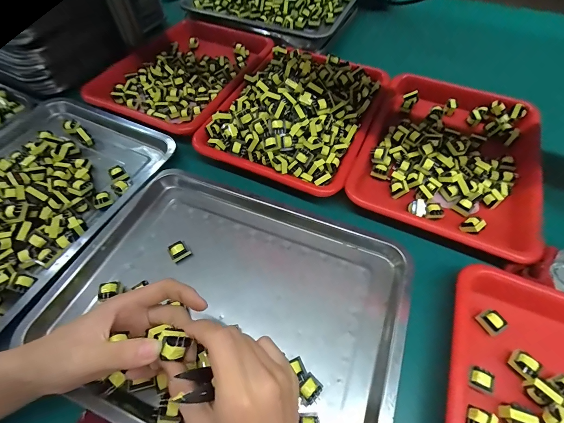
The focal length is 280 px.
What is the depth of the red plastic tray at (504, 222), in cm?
45.7
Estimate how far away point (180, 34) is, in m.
0.582
